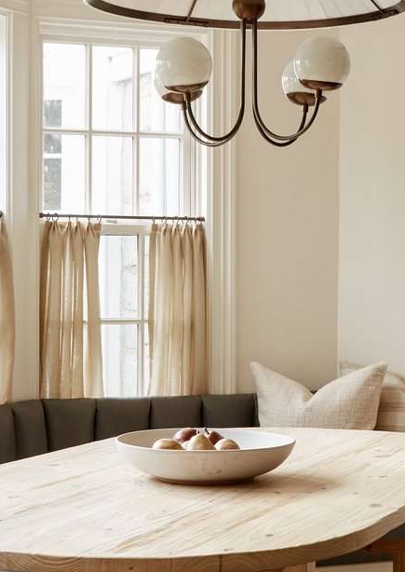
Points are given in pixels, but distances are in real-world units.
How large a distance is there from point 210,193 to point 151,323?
1.95 ft

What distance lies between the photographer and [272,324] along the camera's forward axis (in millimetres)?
5041

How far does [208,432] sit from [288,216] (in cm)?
212

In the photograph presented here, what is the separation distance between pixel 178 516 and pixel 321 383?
270 cm

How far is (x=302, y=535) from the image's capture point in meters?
2.28

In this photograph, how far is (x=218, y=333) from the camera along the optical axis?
4.99 meters

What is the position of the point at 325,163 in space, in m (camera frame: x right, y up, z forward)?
(0.53, 0.52, 5.09)

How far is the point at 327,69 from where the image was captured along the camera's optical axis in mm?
3160

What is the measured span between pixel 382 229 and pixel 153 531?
2.96m

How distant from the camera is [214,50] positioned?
16.5ft

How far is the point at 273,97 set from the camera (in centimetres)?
504

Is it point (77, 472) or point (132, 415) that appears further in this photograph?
point (132, 415)

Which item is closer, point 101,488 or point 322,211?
point 101,488

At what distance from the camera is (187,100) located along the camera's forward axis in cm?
317

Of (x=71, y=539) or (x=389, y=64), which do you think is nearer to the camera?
(x=71, y=539)

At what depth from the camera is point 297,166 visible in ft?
16.6

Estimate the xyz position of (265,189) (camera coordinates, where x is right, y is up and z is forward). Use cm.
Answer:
(27, 40, 504)

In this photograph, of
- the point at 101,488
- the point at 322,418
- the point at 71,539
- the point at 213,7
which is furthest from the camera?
the point at 322,418

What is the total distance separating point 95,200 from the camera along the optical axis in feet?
16.3

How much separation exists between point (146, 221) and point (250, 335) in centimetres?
65

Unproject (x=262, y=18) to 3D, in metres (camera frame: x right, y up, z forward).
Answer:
(0.18, 0.78, 3.52)

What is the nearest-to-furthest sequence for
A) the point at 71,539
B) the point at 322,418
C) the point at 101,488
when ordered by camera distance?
the point at 71,539 → the point at 101,488 → the point at 322,418

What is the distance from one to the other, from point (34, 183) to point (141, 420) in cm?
103
